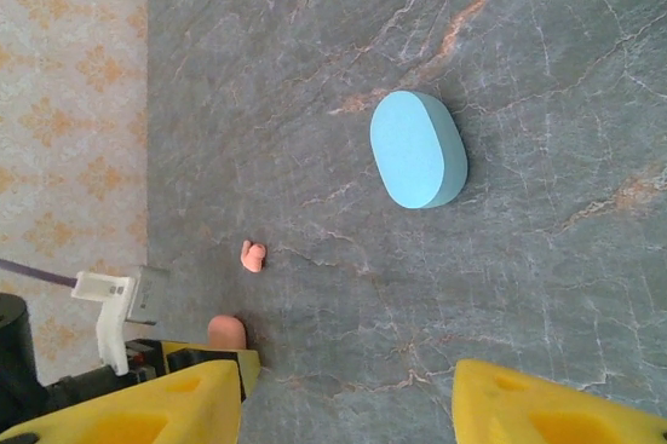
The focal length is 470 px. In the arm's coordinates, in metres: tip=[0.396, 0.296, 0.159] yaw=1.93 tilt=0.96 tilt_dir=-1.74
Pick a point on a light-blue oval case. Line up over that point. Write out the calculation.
Light-blue oval case: pixel (419, 149)
Where the gripper would land: (624, 290)
Offset right in the picture ≈ -0.080 m
Offset up in the picture ≈ 0.058 m
Picture right, in the arm's axes = (cos(yaw), sin(yaw)) = (cos(1.93), sin(1.93)) = (-0.352, 0.936)
Picture up, in the arm's axes = (-sin(yaw), cos(yaw)) = (-0.936, -0.352)
Move = offset right · picture right + offset up · picture up = -0.080 · (-0.352, 0.936) + 0.058 · (-0.936, -0.352) = (-0.026, -0.095) m
Target = tip + move = (0.396, 0.296) + (-0.026, -0.095) = (0.370, 0.201) m
Length of the move = √((-0.026)² + (-0.095)²) = 0.098 m
Already lined up (within 0.02 m)? 0.098 ≥ 0.02, so no
